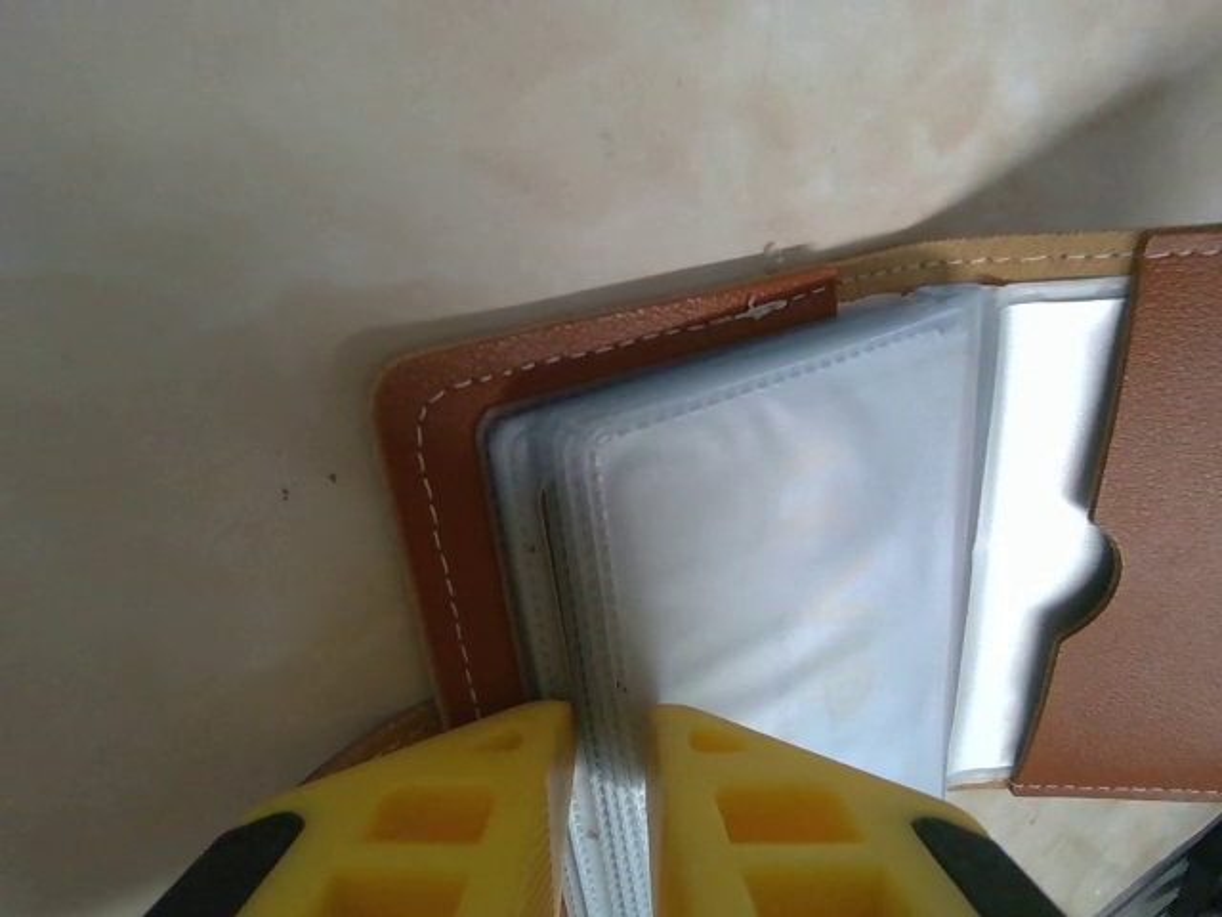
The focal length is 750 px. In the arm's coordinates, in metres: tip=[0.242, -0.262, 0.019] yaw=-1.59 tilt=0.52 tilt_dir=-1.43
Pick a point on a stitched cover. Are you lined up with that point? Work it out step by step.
Stitched cover: pixel (449, 516)
Spot straight below the gripper: (604, 739)
Offset right in the image ≈ -0.017 m
Offset up in the image ≈ 0.033 m
Image right, in the arm's axes = (cos(yaw), sin(yaw)) = (cos(-1.59), sin(-1.59)) = (-0.019, -1.000)
Image up, in the arm's axes = (-sin(yaw), cos(yaw)) = (1.000, -0.019)
Move = offset right × image right + offset up × image up = -0.017 × (-0.019, -1.000) + 0.033 × (1.000, -0.019) = (0.033, 0.016) m
New position = tip + move = (0.242, -0.262) + (0.033, 0.016) = (0.275, -0.246) m
Length of the move = √(0.033² + 0.016²) = 0.037 m
Lined up (within 0.02 m)? 0.037 ≥ 0.02, so no
